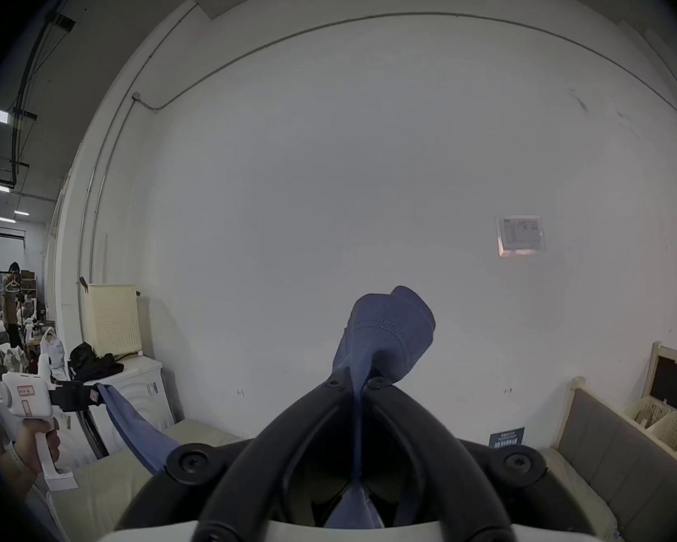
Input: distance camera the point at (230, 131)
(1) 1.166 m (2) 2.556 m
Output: 1
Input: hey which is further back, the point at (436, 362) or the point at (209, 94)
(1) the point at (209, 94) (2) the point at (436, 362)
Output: 1
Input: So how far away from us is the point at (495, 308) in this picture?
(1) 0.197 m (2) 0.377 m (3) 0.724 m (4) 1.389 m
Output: 3
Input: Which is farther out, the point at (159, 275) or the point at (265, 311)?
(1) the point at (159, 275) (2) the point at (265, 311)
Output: 1
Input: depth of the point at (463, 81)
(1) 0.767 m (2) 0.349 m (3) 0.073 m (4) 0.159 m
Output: 1
